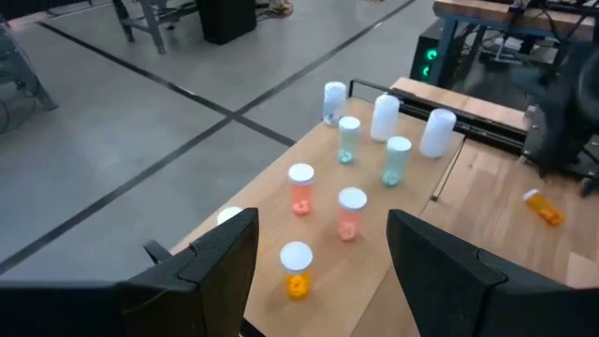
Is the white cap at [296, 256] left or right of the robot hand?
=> left
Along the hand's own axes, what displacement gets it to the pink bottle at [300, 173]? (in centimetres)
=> 1.1 cm to the left, 5.6 cm down and 20.1 cm forward
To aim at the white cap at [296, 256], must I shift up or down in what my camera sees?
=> down
